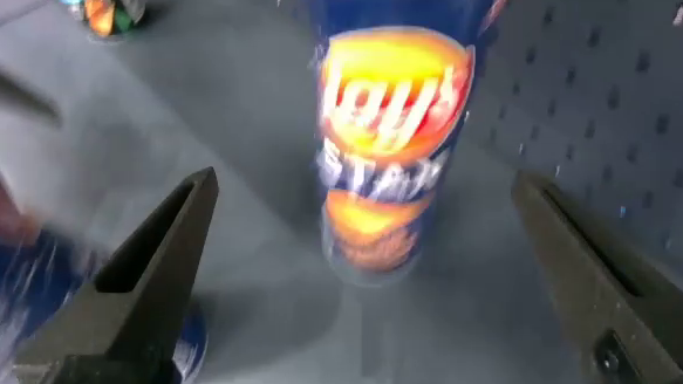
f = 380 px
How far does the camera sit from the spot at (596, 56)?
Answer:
19.9 centimetres.
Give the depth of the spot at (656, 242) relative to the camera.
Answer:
24.1 centimetres.
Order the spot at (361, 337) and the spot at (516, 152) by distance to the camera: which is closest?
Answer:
The spot at (361, 337).
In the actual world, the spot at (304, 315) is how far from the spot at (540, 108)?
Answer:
19.4 centimetres.
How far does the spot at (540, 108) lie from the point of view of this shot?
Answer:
24.2 centimetres.
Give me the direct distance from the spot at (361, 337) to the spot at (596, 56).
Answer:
19.7 centimetres.
